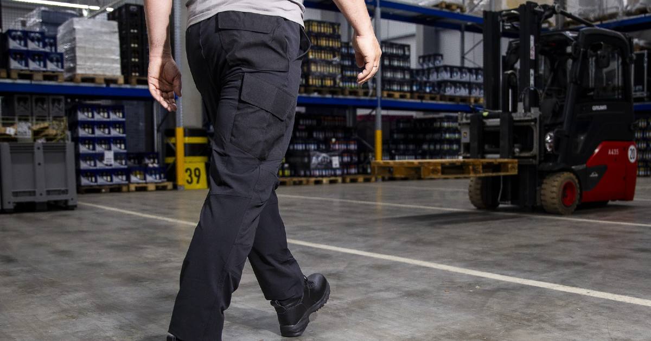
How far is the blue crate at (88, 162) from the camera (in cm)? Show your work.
Endpoints: (77, 161), (96, 161)
Real size ≈ 33.8 cm
Size in the image = 96 - 77 = 19 px
Focal length ≈ 630 px
Depth = focal length · real size / size in the image = 630 · 33.8 / 19 = 1120.7 cm
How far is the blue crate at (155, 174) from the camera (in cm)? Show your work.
Endpoints: (145, 175), (165, 175)
Real size ≈ 36.9 cm
Size in the image = 165 - 145 = 20 px
Depth = focal length · real size / size in the image = 630 · 36.9 / 20 = 1162.3 cm
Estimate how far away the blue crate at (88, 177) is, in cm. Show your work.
Endpoints: (77, 177), (96, 177)
Real size ≈ 33.6 cm
Size in the image = 96 - 77 = 19 px
Depth = focal length · real size / size in the image = 630 · 33.6 / 19 = 1114.1 cm
